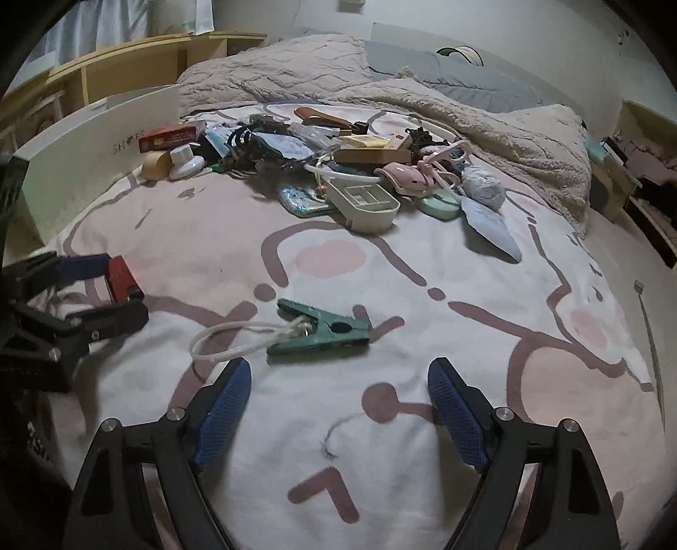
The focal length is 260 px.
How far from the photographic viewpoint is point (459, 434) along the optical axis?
7.7cm

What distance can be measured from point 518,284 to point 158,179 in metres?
0.414

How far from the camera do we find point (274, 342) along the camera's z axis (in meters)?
0.126

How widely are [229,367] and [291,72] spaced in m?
0.819

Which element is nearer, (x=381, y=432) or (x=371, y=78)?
(x=381, y=432)

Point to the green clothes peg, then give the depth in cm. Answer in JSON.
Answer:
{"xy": [321, 328], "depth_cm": 12.7}

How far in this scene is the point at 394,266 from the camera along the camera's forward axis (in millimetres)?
178

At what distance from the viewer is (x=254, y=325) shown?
5.25 inches

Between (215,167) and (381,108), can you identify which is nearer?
(215,167)

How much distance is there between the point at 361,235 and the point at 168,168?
277 millimetres

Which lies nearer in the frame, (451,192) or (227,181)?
(451,192)

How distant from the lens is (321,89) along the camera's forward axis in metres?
0.584

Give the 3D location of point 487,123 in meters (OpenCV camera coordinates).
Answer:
(0.301, -0.345, 0.392)

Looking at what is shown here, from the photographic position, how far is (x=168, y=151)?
9.72 inches

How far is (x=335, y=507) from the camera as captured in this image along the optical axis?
0.075 metres

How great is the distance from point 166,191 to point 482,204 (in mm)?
362

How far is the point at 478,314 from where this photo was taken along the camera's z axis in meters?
0.152

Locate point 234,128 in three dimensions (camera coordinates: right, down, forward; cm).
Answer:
(-15.3, -23.4, 30.1)
